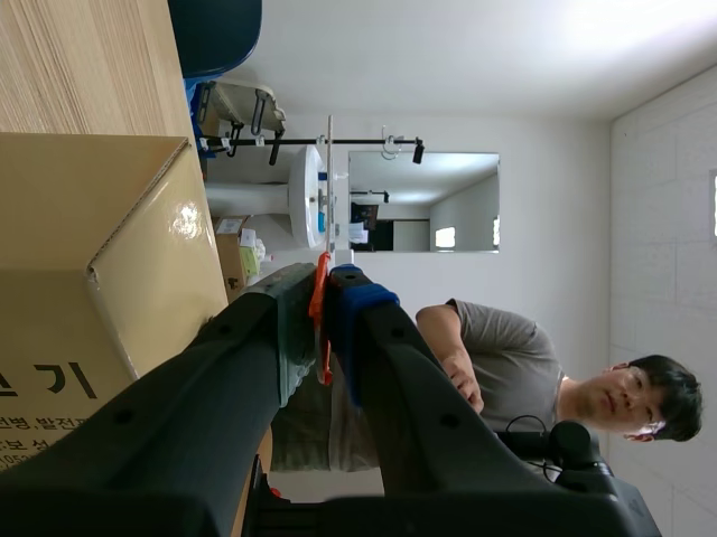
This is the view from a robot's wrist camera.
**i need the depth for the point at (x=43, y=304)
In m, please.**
0.13

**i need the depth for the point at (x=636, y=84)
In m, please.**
2.05

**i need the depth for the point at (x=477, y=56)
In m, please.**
1.84

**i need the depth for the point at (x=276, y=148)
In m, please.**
2.33

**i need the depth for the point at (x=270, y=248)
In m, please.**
2.48

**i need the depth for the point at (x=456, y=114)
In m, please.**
2.50

